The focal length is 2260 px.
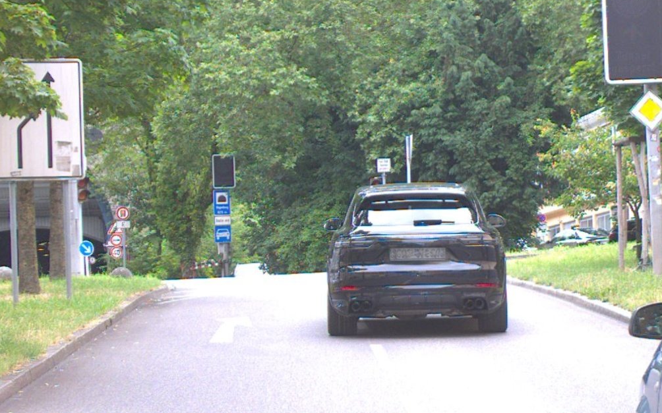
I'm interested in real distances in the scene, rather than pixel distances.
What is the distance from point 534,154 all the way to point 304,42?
8609 mm

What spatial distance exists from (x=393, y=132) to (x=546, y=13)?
6435 mm

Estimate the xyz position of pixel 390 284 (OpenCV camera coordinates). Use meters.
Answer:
(0.63, 0.82, 23.67)

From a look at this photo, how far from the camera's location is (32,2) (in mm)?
25464

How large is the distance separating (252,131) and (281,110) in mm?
1141

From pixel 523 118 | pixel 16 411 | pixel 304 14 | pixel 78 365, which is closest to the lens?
pixel 16 411

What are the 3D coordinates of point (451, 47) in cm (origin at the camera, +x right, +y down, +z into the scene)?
(374, -490, 7002)

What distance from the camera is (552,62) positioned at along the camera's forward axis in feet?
230

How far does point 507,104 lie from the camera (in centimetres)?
6828

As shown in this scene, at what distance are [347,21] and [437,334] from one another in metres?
44.8

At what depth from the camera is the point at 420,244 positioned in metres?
23.7

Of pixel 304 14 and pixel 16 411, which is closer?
pixel 16 411

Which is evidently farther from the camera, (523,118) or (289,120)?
(289,120)

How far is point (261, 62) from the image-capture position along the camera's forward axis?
69.8 metres

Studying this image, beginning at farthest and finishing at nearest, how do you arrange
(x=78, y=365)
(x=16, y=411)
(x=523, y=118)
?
(x=523, y=118) > (x=78, y=365) > (x=16, y=411)

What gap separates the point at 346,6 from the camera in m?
69.7

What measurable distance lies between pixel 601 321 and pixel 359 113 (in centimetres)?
4872

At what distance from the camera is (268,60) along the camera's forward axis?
7045 centimetres

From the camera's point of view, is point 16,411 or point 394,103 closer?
point 16,411

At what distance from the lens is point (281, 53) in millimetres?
69760

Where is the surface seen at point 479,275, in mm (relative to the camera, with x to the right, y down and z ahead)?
(1551, 711, 23645)

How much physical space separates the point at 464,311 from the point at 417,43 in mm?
50296

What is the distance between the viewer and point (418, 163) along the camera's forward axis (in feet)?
229
